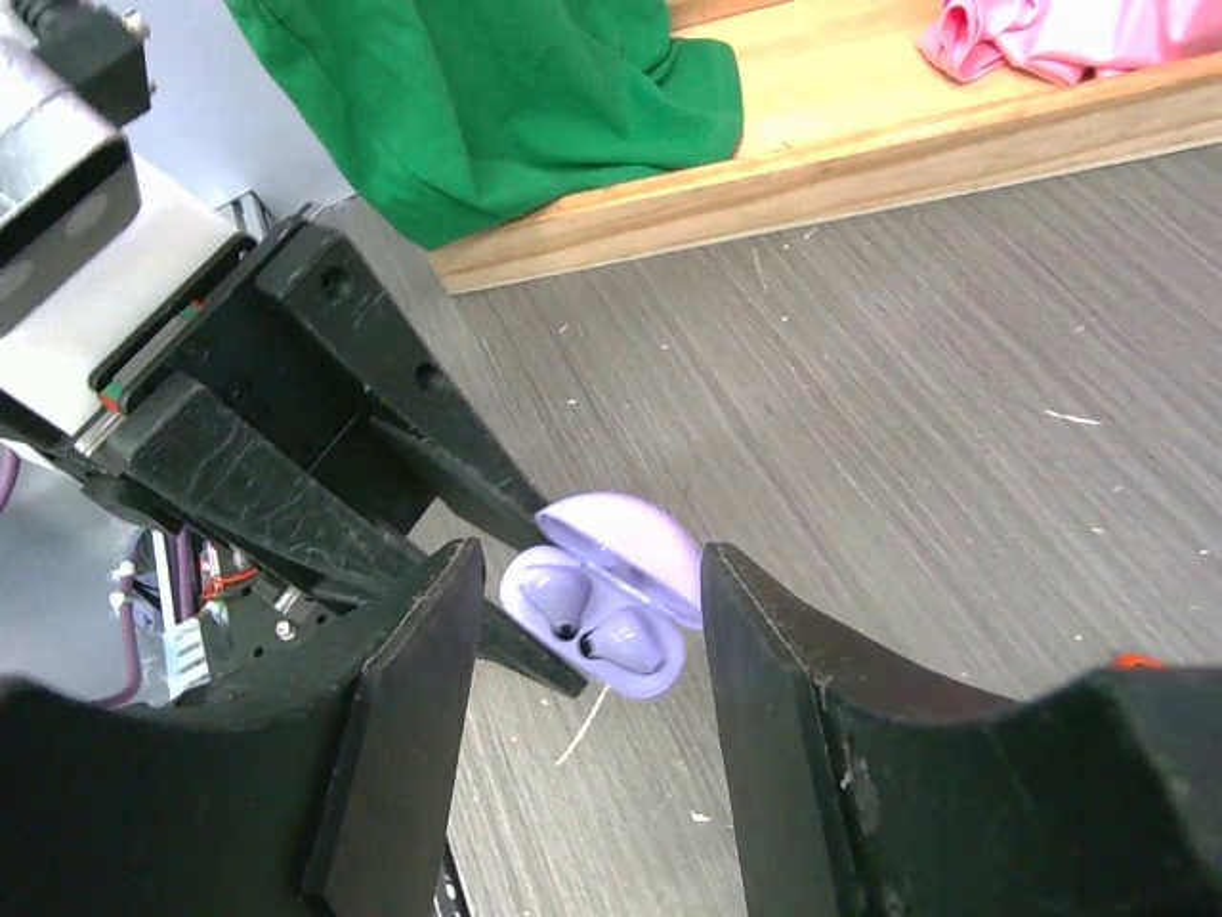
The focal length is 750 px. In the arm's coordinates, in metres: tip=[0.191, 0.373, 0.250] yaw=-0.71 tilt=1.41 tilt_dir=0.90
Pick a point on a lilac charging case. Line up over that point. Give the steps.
Lilac charging case: pixel (621, 554)
Spot straight below the gripper: (621, 610)
Error right in the picture ≈ 0.003 m
Error up in the picture ≈ 0.008 m
Picture right, in the arm's axes = (cos(yaw), sin(yaw)) = (cos(-0.71), sin(-0.71)) = (0.758, -0.652)
Picture up, in the arm's axes = (-sin(yaw), cos(yaw)) = (0.652, 0.758)
Move = error right × picture right + error up × picture up = 0.003 × (0.758, -0.652) + 0.008 × (0.652, 0.758) = (0.007, 0.004) m
Goal = tip + move = (0.191, 0.373) + (0.007, 0.004) = (0.198, 0.377) m
Length of the move = √(0.007² + 0.004²) = 0.008 m
Already lined up (within 0.02 m)? 0.008 < 0.02, so yes
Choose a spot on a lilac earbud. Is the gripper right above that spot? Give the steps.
Lilac earbud: pixel (554, 591)
Spot straight below the gripper: (621, 610)
Error right in the picture ≈ -0.016 m
Error up in the picture ≈ 0.006 m
Picture right, in the arm's axes = (cos(yaw), sin(yaw)) = (cos(-0.71), sin(-0.71)) = (0.758, -0.652)
Picture up, in the arm's axes = (-sin(yaw), cos(yaw)) = (0.652, 0.758)
Move = error right × picture right + error up × picture up = -0.016 × (0.758, -0.652) + 0.006 × (0.652, 0.758) = (-0.008, 0.015) m
Goal = tip + move = (0.191, 0.373) + (-0.008, 0.015) = (0.183, 0.388) m
Length of the move = √((-0.008)² + 0.015²) = 0.017 m
Lined up (within 0.02 m)? 0.017 < 0.02, so yes
